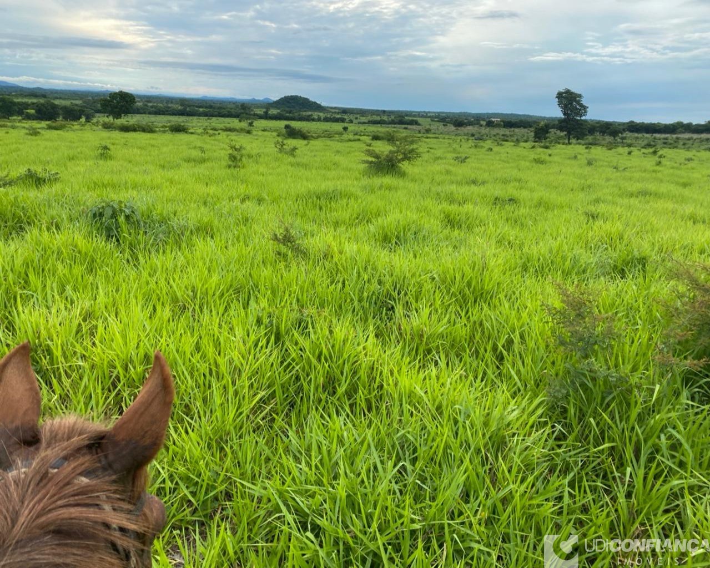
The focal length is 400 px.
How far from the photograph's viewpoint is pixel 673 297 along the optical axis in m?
3.09

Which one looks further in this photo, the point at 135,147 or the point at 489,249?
the point at 135,147

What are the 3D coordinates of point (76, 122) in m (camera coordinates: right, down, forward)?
(-25.30, -14.64, 36.59)

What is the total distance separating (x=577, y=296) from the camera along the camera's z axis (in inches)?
98.1

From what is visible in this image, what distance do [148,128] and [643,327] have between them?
34.8 m

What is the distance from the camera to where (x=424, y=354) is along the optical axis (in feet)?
8.43

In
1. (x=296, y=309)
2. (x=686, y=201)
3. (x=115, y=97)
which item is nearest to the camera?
(x=296, y=309)

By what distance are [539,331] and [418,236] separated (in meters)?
2.57

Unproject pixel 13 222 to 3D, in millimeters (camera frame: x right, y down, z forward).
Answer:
(-3708, -671, 4371)

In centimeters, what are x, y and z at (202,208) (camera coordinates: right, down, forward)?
(-213, -106, 563)

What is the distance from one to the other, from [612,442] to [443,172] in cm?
1195

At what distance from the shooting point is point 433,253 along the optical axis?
4102 millimetres

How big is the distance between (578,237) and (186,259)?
15.1 feet

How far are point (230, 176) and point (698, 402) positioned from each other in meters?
9.25

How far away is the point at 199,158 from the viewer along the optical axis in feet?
42.4

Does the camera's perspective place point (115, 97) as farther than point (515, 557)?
Yes

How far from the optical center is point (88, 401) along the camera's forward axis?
1.97m

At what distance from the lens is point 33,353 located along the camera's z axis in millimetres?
2189

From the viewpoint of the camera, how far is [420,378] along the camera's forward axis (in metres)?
2.12

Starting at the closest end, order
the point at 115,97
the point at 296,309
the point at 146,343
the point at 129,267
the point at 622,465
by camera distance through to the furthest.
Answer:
the point at 622,465 < the point at 146,343 < the point at 296,309 < the point at 129,267 < the point at 115,97

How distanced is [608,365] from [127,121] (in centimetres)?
4985

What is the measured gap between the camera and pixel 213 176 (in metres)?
9.17
